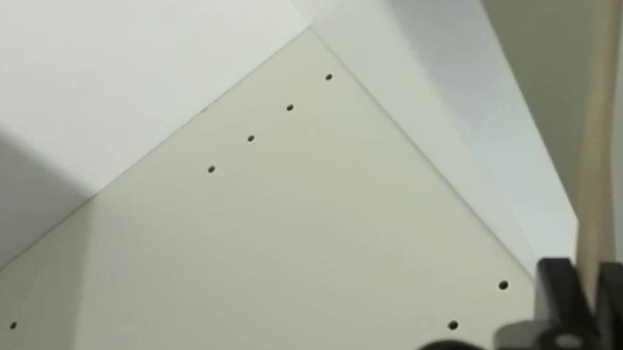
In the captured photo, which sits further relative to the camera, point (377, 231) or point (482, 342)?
point (377, 231)

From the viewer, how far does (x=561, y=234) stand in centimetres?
25.2

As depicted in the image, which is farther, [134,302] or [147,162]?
[147,162]

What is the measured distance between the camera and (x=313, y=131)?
1.562 feet

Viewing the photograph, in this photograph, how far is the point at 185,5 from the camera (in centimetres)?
48.2

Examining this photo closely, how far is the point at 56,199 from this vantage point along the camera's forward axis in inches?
20.75

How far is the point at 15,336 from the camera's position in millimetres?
506

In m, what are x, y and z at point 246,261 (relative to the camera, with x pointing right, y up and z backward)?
(-0.037, -0.051, -0.448)

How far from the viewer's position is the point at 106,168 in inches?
20.75

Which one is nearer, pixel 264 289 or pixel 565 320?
pixel 565 320

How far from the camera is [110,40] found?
0.48 metres

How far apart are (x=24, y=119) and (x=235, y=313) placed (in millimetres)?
175

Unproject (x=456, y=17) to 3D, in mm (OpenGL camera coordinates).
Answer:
(34, 37, -174)

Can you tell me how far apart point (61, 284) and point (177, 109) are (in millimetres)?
134

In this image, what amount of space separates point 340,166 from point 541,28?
0.14 m

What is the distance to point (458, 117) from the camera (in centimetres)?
19.7

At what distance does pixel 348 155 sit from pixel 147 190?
14.5cm
